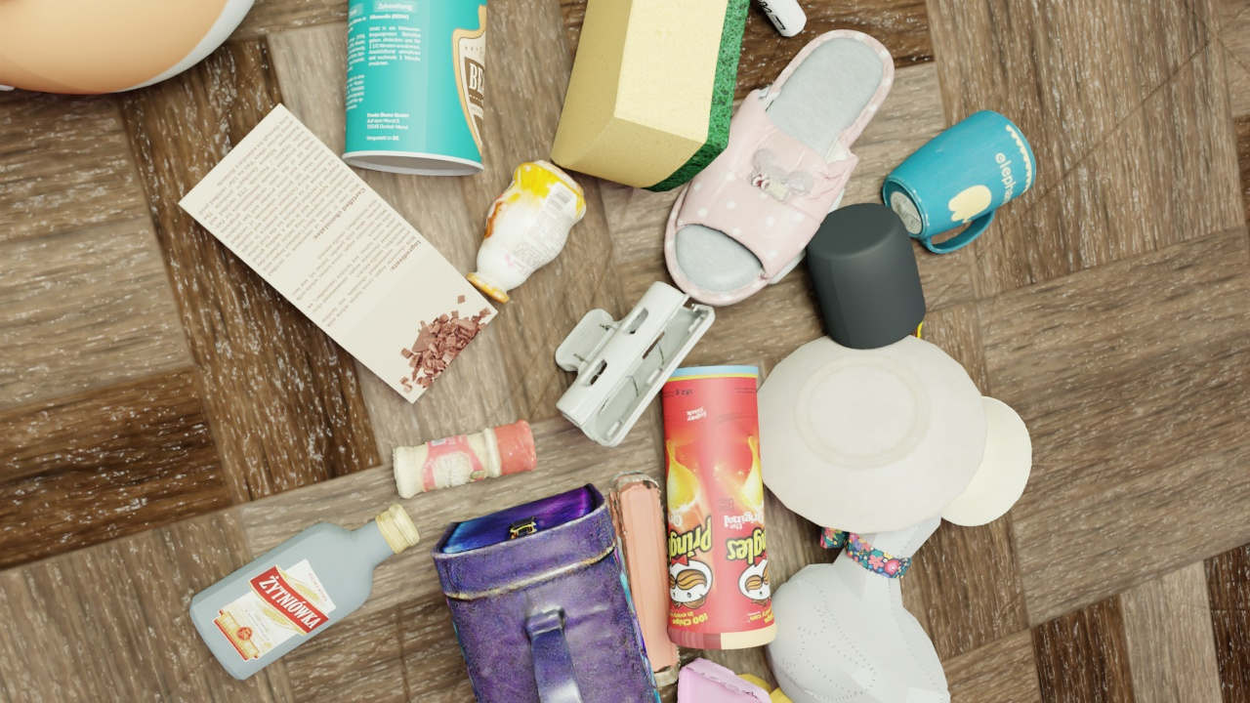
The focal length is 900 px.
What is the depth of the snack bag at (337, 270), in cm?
65.2
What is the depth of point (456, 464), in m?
0.679
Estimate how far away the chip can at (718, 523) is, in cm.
72.0
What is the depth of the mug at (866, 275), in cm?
75.5
